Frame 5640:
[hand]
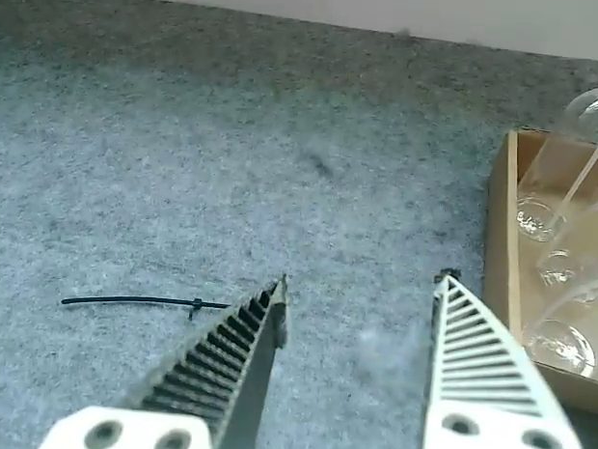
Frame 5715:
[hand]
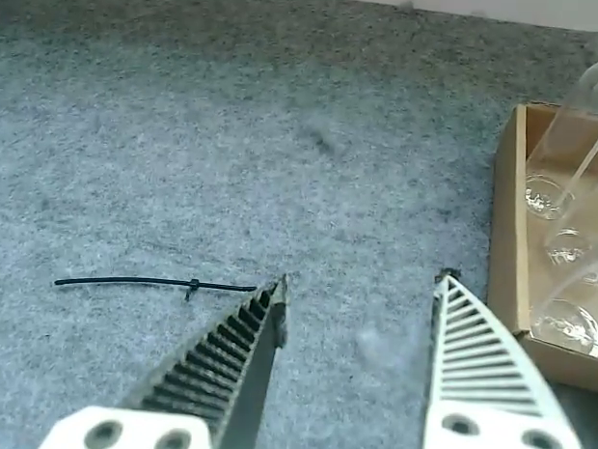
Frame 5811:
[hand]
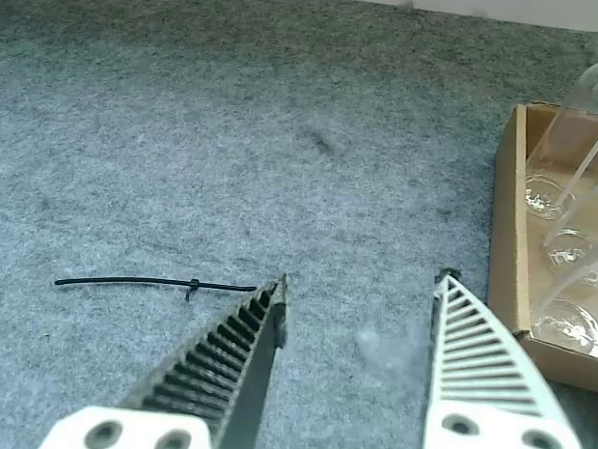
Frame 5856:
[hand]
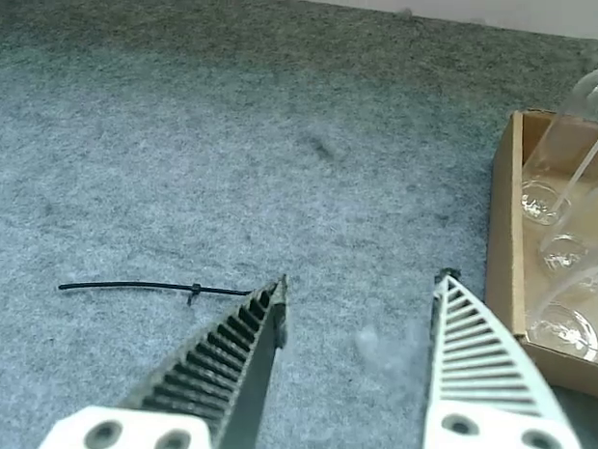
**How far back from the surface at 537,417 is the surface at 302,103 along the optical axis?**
About 25.4cm.

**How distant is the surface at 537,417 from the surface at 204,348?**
Estimated: 6.9cm.

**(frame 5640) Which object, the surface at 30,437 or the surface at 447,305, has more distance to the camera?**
The farther one is the surface at 30,437.

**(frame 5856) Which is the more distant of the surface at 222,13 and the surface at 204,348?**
the surface at 222,13

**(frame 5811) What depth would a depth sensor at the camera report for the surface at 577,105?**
It's roughly 21.4cm from the lens.

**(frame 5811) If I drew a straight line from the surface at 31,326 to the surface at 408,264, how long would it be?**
My estimate is 20.2cm.

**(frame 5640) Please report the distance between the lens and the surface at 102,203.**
Maybe 28.7cm.

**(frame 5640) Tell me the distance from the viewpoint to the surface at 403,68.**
Somewhere near 37.9cm.

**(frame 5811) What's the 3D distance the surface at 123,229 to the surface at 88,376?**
Roughly 8.5cm in a straight line.

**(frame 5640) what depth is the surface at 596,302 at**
Its depth is about 24.6cm.

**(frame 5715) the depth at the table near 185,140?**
I'd say 29.9cm.

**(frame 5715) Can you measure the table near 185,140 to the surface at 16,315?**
Close to 14.5cm.

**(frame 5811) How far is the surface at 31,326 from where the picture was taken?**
I'd estimate 22.4cm.

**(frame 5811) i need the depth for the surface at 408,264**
Around 24.6cm.

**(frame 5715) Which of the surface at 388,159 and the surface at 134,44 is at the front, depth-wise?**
Closer: the surface at 388,159

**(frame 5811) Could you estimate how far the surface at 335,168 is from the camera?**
Somewhere near 28.5cm.

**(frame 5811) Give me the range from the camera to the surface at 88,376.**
Roughly 21.0cm.

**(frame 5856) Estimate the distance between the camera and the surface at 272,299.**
Roughly 12.2cm.

